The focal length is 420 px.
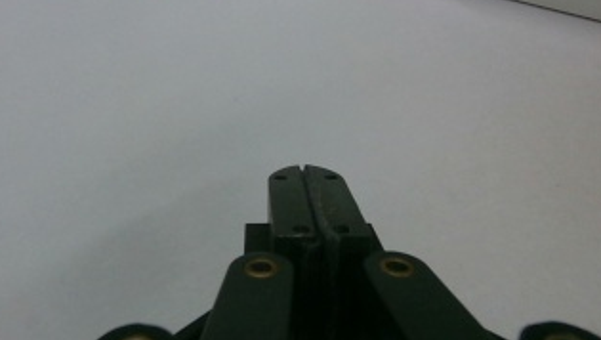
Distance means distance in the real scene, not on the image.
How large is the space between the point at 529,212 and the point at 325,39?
140 millimetres

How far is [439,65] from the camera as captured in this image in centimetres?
24.0

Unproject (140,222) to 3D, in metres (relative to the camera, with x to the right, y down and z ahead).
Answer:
(-0.070, 0.023, 0.177)

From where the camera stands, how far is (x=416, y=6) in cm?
26.5

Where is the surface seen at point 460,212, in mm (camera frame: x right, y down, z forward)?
(72, 20, 194)

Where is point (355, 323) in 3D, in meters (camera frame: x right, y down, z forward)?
(0.010, 0.029, 0.080)

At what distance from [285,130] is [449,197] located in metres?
0.084

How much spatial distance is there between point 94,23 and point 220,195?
0.139 metres

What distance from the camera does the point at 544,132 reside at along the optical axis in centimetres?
22.2

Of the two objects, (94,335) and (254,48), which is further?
(254,48)

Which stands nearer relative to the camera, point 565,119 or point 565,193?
point 565,193

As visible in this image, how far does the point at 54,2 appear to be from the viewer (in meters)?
0.242

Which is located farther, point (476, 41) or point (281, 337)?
point (476, 41)

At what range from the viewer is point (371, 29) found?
252mm

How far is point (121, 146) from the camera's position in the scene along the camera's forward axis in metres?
0.196

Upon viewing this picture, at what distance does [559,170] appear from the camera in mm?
210

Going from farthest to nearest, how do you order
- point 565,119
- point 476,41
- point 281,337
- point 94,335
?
point 476,41, point 565,119, point 94,335, point 281,337

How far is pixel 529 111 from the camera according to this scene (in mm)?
228

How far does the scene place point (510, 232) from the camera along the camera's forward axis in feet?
0.627

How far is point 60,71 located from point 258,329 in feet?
0.706

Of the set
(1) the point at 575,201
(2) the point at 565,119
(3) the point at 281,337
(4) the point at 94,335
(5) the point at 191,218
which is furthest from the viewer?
(2) the point at 565,119

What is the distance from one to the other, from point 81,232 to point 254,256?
13.0cm
